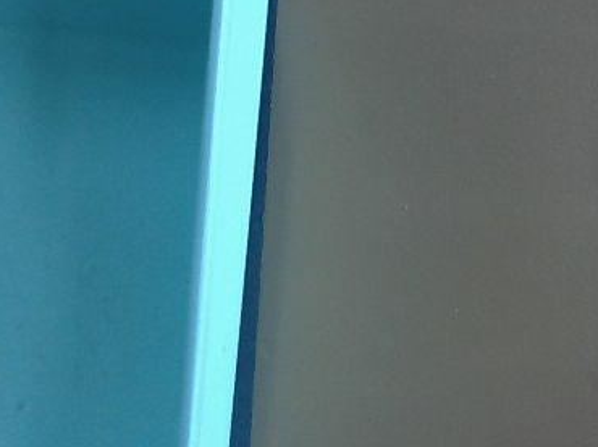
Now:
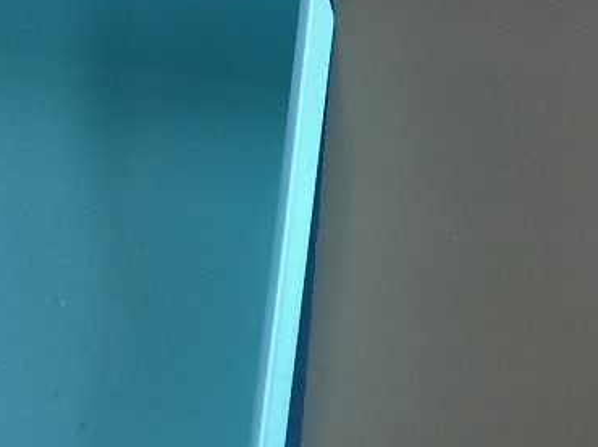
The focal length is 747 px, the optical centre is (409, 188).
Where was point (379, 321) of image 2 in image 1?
[328, 295]
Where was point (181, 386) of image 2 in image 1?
[125, 364]
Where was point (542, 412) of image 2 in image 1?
[495, 384]
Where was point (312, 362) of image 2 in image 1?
[260, 337]
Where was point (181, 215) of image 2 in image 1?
[122, 187]
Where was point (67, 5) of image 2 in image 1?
out of view
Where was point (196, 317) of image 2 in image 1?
[139, 292]
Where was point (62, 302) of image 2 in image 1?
out of view
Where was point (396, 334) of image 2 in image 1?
[346, 308]
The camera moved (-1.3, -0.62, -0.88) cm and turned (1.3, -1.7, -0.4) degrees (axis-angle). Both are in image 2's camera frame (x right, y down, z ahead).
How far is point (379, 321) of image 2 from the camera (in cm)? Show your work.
In image 1: (328, 295)
Lens distortion: small
Corrected for the turn = (328, 295) rotated by (-1.3, 1.7, 0.4) degrees = (349, 312)
Parallax in x = 349 - 379 = -30 px
Pixels from centre = 349 - 409 = -60 px
Depth = (focal length * move right - pixels from centre * move ahead) / parallax = (747 * (-1.3) - (-60) * (-0.88)) / (-30) = (-971.1 - 52.8) / (-30) = -1023.9 / (-30) = 34.1 cm
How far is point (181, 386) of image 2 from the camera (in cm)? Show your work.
In image 1: (125, 364)
Lens distortion: small
Corrected for the turn = (125, 364) rotated by (-1.3, 1.7, 0.4) degrees = (147, 378)
Parallax in x = 147 - 181 = -34 px
Pixels from centre = 147 - 409 = -262 px
Depth = (focal length * move right - pixels from centre * move ahead) / parallax = (747 * (-1.3) - (-262) * (-0.88)) / (-34) = (-971.1 - 230.56) / (-34) = -1201.66 / (-34) = 35.3 cm
